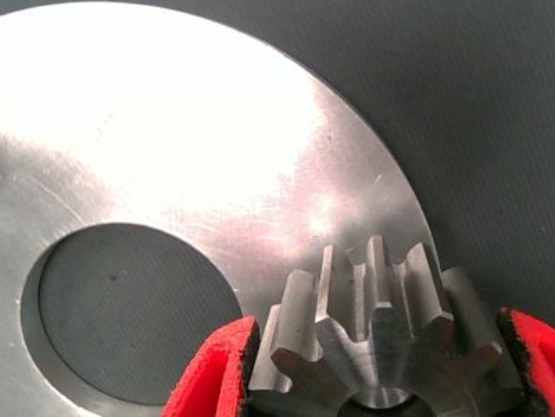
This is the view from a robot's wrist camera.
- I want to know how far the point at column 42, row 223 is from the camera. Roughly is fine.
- Around 12cm.
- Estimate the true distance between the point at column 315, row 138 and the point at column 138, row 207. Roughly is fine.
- Around 4cm.
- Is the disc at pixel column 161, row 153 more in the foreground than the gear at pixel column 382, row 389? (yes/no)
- No.
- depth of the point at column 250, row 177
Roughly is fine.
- Around 11cm.
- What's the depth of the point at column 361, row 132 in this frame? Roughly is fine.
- Around 10cm.
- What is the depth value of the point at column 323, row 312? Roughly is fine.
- Around 8cm.
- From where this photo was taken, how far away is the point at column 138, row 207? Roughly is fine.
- Around 11cm.
